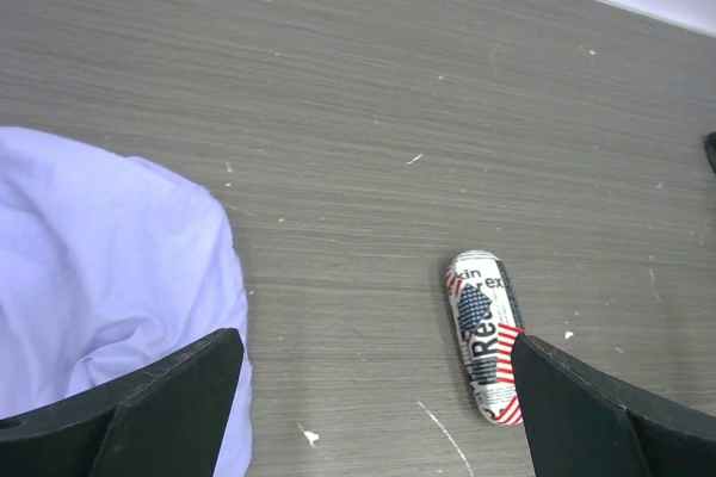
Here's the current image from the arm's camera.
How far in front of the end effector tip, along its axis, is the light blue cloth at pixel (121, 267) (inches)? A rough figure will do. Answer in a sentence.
The fingertips would come level with the light blue cloth at pixel (121, 267) after a forward move of 5 inches.
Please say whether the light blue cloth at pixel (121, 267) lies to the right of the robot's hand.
No.
